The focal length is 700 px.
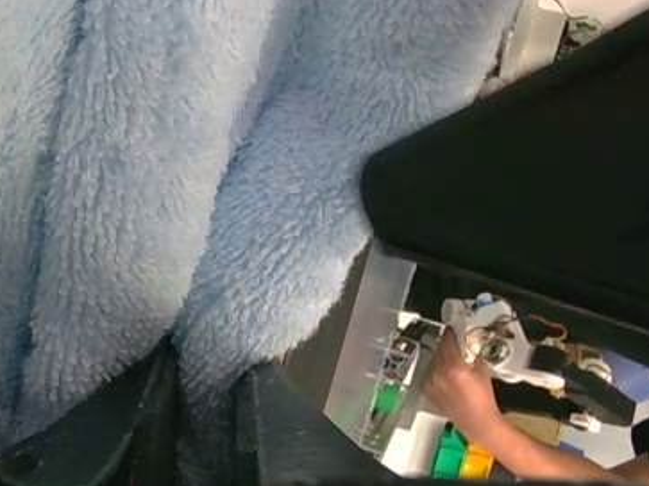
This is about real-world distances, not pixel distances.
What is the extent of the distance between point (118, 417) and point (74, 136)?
0.041m

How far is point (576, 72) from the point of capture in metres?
0.094

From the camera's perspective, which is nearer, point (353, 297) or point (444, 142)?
point (444, 142)

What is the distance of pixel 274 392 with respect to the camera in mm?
101

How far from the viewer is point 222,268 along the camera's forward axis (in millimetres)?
117

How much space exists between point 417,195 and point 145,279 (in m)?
0.045

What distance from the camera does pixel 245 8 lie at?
0.101 metres

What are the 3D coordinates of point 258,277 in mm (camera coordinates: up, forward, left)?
(-6, 117, 11)

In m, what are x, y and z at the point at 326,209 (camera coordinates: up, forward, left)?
(0.005, 0.117, 0.000)

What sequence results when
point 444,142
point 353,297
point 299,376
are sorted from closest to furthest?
point 444,142
point 299,376
point 353,297

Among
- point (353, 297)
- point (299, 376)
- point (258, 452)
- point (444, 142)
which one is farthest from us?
point (353, 297)

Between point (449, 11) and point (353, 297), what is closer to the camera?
point (449, 11)

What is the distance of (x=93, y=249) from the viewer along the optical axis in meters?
0.106

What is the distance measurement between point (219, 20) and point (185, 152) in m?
0.020

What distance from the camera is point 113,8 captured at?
96mm

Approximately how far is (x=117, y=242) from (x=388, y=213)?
1.65 inches

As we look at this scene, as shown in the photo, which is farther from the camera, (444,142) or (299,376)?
(299,376)

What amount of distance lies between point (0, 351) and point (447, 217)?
71 millimetres

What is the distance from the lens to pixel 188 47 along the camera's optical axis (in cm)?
9.9

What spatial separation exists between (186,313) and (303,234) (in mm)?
24

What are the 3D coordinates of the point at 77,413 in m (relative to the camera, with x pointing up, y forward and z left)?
(-0.023, 0.090, 0.033)

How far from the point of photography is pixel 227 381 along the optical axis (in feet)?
0.385

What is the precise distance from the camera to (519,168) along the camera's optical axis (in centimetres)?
9.6
